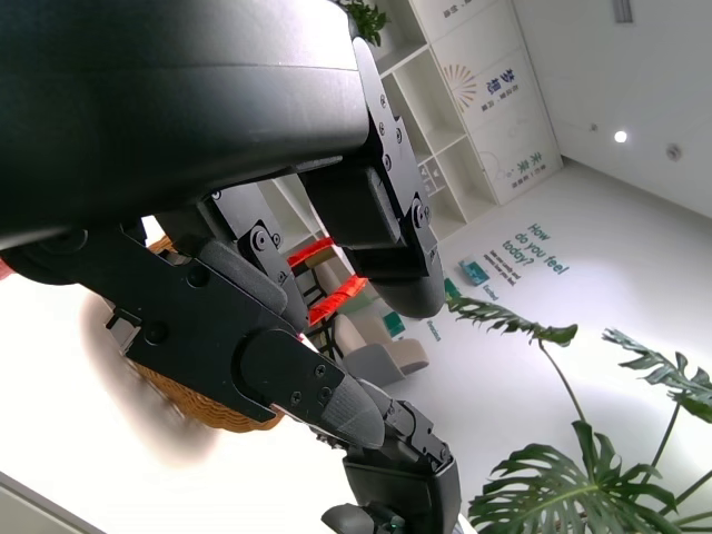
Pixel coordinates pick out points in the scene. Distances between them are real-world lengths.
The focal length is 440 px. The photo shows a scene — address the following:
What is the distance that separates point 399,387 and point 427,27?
2.74 m

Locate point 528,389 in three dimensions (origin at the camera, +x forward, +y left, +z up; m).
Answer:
(2.761, -1.049, -0.774)

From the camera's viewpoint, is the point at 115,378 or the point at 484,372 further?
the point at 484,372

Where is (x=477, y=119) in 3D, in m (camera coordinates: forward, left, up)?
(3.750, -0.987, 1.258)

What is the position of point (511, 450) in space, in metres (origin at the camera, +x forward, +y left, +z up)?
(2.558, -0.870, -1.069)

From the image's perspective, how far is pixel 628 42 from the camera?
259.2 centimetres

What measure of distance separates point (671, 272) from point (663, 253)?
0.567ft

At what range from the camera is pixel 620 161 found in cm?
334.6

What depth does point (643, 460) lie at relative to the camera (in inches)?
86.04

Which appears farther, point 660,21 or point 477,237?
point 477,237

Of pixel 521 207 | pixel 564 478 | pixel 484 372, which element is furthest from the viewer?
pixel 521 207

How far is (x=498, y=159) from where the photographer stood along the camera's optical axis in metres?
3.97

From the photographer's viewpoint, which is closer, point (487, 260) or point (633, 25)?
point (633, 25)

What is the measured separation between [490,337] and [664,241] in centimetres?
133.2

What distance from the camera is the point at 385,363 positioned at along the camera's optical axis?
2.83 m

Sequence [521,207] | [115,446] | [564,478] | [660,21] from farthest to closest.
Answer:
[521,207] > [660,21] > [564,478] > [115,446]

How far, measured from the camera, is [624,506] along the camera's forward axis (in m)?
1.33

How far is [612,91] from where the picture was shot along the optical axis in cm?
296.5

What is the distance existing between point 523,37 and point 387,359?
277.5 centimetres

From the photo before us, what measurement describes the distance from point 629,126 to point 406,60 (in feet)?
5.45

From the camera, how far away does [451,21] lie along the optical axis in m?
3.35

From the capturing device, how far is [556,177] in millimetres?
4056

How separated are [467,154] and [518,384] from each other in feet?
7.05
